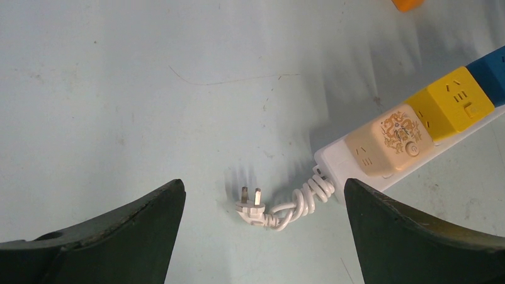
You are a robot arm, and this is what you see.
> Relative to the power strip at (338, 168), is the gripper on the left side?
yes
> which way should the gripper go, right or left, to give the yellow cube at (451, 104) more room?
left
> Would shifting the blue cube plug to the right be the way to align it with the stationary gripper?
no
> Should the power strip go down or up in the frame in order to reach the yellow cube at (451, 104)?
up
> Which vertical direction in the frame gets the power strip over to the blue cube plug?
up
